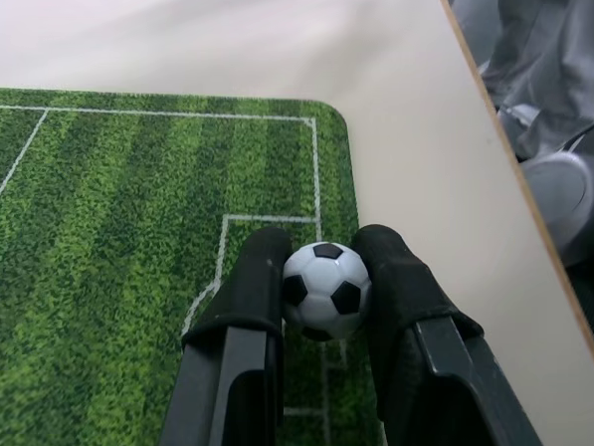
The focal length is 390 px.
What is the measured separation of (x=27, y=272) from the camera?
0.114 m

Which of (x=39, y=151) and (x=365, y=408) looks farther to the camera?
(x=39, y=151)

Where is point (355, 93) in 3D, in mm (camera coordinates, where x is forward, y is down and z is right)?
(172, -57, 25)

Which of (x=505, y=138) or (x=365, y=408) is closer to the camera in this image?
(x=365, y=408)

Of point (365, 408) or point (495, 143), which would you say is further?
point (495, 143)

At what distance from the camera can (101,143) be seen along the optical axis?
150mm

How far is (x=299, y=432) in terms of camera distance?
0.088 m

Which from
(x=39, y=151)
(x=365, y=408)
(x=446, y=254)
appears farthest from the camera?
(x=39, y=151)

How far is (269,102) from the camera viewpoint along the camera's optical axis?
0.165 m

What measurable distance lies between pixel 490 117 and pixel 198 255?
13.0 cm

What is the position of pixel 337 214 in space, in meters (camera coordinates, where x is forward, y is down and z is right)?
(0.129, -0.003, 0.013)

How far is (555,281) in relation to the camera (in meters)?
0.116

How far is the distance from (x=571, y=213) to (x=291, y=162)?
254 millimetres

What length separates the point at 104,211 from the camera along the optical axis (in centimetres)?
12.9

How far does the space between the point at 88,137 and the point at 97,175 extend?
23mm

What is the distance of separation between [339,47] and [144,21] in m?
0.108

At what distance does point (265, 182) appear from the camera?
13.7 cm

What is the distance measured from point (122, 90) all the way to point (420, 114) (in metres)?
0.130

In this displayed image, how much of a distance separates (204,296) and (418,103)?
4.76 inches

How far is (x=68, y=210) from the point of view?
5.08 inches

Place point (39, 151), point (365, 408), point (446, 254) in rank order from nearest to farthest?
point (365, 408), point (446, 254), point (39, 151)

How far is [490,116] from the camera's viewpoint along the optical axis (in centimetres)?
16.3

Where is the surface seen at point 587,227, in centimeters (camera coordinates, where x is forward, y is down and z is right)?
(28.1, 0.3, 20.9)
